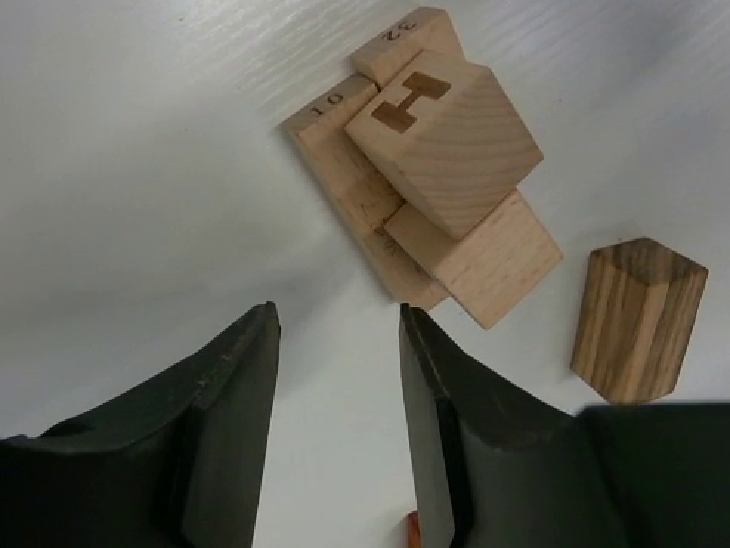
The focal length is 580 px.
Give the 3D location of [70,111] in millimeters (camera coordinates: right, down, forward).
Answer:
(-69, -38, 133)

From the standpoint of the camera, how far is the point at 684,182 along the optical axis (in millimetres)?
227

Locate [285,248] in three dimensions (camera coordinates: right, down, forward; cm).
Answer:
(-2.4, -0.8, 17.2)

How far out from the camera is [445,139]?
12.5 cm

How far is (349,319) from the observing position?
0.636 feet

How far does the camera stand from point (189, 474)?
0.249 ft

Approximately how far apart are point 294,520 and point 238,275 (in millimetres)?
114

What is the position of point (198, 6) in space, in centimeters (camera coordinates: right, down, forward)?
(-3.9, -6.3, 13.3)

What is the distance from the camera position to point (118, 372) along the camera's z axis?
6.70 inches

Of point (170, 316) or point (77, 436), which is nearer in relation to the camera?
point (77, 436)

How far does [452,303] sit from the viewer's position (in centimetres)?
20.9

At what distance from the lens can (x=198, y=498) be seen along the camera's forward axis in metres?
0.080

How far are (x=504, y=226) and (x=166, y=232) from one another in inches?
3.51

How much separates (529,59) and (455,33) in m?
0.038

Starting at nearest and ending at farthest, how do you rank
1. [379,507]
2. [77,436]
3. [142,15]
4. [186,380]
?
[77,436] → [186,380] → [142,15] → [379,507]

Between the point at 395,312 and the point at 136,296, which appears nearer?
the point at 136,296

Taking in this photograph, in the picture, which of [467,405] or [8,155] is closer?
[467,405]

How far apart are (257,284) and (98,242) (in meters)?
0.046

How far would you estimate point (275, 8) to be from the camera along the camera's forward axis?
13.9 cm

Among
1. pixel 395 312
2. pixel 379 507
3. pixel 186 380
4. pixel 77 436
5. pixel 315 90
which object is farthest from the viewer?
pixel 379 507

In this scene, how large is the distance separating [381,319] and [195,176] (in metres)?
0.081

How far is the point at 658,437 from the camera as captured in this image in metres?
0.033

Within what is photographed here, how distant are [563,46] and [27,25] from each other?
14.7 cm
